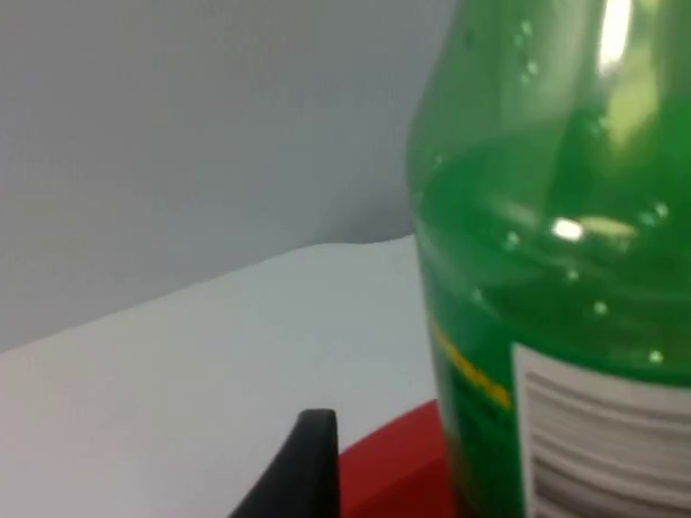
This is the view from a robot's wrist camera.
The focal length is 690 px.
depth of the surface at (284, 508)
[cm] 8.4 centimetres.
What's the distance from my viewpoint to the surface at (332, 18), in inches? Close to 13.7 inches.
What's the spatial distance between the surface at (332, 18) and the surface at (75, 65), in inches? Somewhere around 4.8 inches.
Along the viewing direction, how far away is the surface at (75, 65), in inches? The camera is 12.2 inches from the surface at (75, 65).
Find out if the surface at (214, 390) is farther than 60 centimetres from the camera No
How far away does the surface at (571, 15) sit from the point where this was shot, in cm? It's 40.5 centimetres away.
